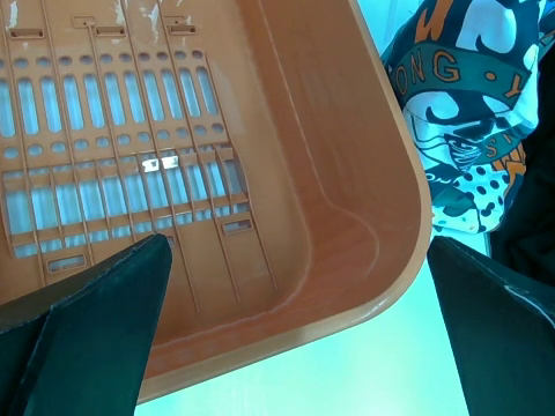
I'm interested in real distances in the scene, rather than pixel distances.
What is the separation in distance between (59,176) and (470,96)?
303mm

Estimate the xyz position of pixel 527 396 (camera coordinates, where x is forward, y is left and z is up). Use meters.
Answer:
(0.085, -0.049, -0.037)

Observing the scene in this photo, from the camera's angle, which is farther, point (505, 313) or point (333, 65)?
point (333, 65)

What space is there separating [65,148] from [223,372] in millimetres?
242

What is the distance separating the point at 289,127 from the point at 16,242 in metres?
0.23

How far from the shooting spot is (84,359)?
9.6cm

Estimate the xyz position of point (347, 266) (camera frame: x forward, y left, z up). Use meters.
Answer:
(0.320, -0.050, -0.041)

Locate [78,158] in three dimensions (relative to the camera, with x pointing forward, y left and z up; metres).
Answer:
(0.360, 0.155, 0.039)

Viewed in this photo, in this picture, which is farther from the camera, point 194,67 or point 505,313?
point 194,67

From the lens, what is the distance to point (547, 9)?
0.27 meters

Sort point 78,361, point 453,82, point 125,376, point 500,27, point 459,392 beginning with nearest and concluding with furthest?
point 78,361
point 125,376
point 500,27
point 453,82
point 459,392

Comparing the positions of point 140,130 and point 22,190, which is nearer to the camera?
point 22,190

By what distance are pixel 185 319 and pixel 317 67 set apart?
0.22m

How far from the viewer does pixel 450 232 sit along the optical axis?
46.7 centimetres

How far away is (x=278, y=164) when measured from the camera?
0.41 m

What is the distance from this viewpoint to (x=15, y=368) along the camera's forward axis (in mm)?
74

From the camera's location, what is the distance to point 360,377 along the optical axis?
0.39 m

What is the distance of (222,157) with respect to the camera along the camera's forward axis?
15.67 inches

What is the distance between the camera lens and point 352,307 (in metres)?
0.23

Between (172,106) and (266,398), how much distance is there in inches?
10.08

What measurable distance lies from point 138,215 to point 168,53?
156 millimetres

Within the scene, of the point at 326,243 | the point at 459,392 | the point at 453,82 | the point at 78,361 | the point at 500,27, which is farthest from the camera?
the point at 459,392

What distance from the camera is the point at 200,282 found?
36.0cm
